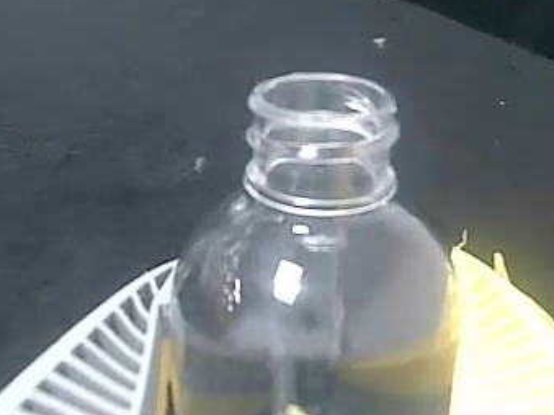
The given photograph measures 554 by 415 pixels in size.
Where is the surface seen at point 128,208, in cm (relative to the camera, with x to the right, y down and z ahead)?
(-5.5, 0.0, 27.8)

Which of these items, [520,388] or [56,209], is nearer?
[520,388]

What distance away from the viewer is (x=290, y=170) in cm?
10.1

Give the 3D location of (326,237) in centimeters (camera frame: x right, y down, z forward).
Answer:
(0.7, 0.4, 10.2)

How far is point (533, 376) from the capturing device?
0.096 metres

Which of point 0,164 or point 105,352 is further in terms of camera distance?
point 0,164

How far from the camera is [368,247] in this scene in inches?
4.03

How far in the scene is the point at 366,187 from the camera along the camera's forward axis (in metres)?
0.102

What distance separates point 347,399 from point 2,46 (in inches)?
11.16

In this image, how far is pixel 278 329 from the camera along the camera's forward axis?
0.325 feet

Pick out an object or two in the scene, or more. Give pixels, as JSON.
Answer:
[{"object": "clear open-necked bottle", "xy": [314, 324]}]

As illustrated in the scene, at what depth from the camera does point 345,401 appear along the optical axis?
99mm

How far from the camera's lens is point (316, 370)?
9.8 centimetres

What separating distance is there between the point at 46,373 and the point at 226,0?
32.3cm

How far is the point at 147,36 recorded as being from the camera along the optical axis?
357 mm

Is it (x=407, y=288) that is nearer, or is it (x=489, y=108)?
(x=407, y=288)

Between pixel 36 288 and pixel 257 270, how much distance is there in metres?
0.163

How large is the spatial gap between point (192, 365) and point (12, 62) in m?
0.256
